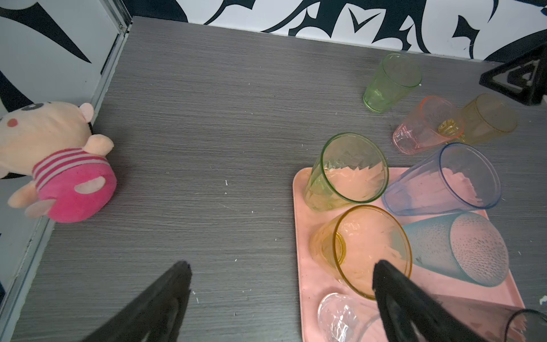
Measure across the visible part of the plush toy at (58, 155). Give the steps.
Real span ≈ 16.5 cm
Opposite edges: (58, 102), (58, 221)
Span in the image = 221 - 102 = 119 px
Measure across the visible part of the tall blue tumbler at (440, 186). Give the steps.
Real span ≈ 7.9 cm
Opposite edges: (435, 152), (444, 213)
Span in the image = √((444 - 435)² + (213 - 152)²) = 62 px
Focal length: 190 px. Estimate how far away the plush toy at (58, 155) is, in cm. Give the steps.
Distance from the camera = focal length × real span / span in the image = 190 × 16.5 / 119 = 26.3 cm
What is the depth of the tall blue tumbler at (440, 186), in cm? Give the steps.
Distance from the camera = focal length × real span / span in the image = 190 × 7.9 / 62 = 24.2 cm
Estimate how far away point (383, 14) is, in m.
0.500
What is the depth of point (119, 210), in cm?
30.4
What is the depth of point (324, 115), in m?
0.426
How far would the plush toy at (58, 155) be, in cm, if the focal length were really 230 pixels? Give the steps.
Distance from the camera = focal length × real span / span in the image = 230 × 16.5 / 119 = 31.9 cm
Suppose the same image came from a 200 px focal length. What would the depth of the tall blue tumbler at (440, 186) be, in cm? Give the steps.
Distance from the camera = focal length × real span / span in the image = 200 × 7.9 / 62 = 25.5 cm
